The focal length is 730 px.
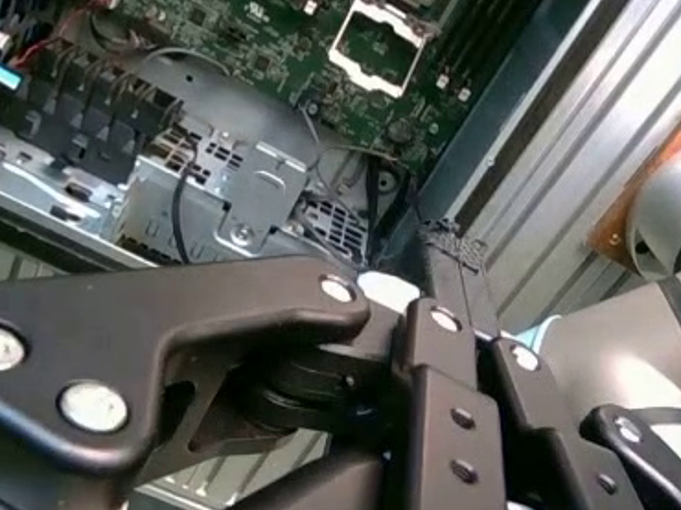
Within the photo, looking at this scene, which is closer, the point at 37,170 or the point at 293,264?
the point at 293,264

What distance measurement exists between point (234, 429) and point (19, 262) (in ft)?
2.275

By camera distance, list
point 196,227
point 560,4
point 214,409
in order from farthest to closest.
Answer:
point 196,227
point 560,4
point 214,409

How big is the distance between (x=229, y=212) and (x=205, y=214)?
1.9 cm

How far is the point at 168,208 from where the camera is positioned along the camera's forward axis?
57.8 cm

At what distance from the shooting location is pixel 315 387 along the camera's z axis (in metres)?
0.109

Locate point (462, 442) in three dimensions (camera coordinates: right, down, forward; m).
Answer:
(0.015, 0.023, 0.087)

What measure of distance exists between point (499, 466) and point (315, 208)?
1.837ft

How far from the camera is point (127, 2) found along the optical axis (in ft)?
1.933

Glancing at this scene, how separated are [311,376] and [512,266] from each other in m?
0.609

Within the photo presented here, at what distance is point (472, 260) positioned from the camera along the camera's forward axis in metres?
0.160

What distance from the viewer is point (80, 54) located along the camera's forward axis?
557 mm

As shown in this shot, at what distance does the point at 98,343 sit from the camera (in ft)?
0.263

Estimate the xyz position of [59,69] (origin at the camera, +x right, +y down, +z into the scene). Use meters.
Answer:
(-0.201, -0.132, 0.543)

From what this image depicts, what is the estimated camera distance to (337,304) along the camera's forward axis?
11.0 centimetres

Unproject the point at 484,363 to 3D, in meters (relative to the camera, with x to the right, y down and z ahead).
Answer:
(0.026, 0.019, 0.127)

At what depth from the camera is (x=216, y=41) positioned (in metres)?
0.599

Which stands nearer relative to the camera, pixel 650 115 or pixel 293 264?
pixel 293 264

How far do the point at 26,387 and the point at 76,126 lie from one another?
523 millimetres

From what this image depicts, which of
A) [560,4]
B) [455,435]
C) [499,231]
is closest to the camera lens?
[455,435]

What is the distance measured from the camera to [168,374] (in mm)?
88

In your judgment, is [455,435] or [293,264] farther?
[293,264]

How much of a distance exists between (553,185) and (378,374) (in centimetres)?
57.8
